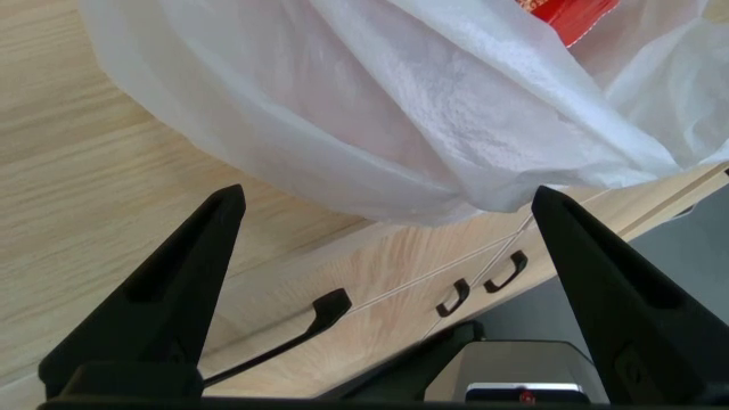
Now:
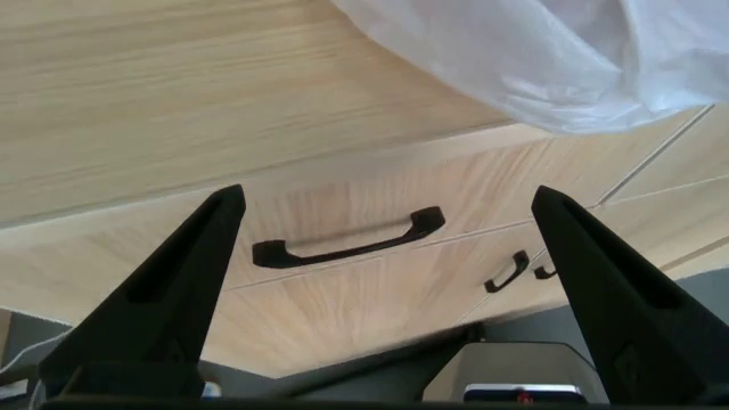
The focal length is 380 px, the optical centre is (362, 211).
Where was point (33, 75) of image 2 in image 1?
out of view
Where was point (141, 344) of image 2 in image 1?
on the gripper
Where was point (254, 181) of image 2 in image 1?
hidden
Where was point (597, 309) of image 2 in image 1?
on the gripper
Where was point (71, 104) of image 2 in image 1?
out of view
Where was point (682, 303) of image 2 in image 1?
on the gripper
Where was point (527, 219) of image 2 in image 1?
[461, 253]
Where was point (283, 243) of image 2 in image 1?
hidden
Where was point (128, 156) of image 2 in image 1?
out of view
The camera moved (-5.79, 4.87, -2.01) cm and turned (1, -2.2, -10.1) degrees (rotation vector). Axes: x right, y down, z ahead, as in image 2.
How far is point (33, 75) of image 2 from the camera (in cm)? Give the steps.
Match in image 1: out of view, so can't triangulate
Depth by eye ≈ 19.5 cm
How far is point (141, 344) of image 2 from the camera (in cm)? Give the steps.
Match in image 1: it moves with the camera, so can't triangulate
Depth by eye ≈ 7.2 cm
